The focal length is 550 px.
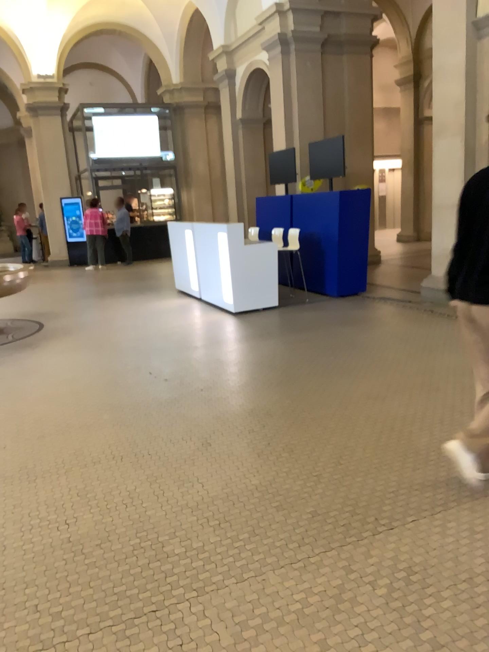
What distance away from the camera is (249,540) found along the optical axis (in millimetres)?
2354

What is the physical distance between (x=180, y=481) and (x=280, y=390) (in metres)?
1.47

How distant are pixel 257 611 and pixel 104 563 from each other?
0.70 meters

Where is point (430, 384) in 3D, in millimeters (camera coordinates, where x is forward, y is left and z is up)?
(4027, -1359, -445)

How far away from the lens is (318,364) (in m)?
4.72

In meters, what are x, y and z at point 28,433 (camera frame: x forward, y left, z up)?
(3.66, 1.45, -0.73)

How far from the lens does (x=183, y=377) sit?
182 inches

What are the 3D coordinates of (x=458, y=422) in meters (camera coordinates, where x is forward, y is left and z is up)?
(3.37, -1.31, -0.61)

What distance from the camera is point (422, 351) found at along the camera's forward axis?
4.82 m

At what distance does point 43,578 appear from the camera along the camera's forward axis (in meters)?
2.20

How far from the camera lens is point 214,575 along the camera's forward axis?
2.14 metres

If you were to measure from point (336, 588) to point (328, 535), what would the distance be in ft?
1.09

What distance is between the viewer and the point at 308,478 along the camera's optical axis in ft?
9.27

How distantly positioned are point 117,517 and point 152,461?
0.57 m

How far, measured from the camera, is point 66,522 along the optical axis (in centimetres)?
258

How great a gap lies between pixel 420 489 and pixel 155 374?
267 centimetres

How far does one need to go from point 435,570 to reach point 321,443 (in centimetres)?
119

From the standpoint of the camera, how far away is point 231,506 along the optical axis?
2.61 metres
